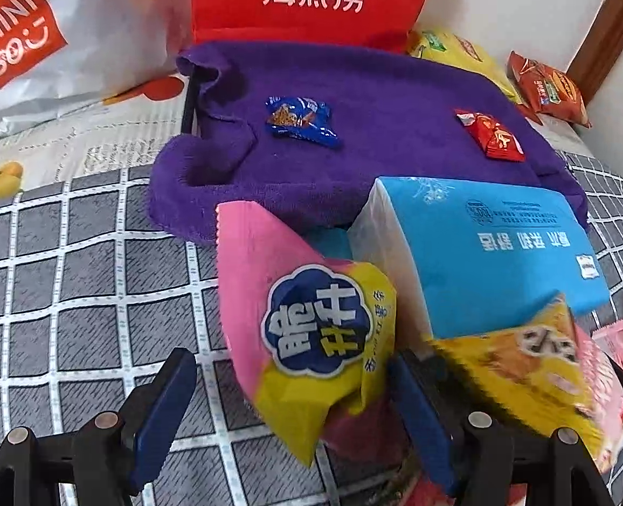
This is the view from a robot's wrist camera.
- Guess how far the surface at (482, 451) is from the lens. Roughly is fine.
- Maybe 2in.
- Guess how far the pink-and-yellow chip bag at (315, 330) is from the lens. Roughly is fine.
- Maybe 4in.
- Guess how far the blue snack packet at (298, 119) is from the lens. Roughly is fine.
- Maybe 9in.
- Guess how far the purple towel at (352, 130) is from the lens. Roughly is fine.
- Maybe 10in.
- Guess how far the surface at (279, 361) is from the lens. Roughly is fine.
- Maybe 4in.
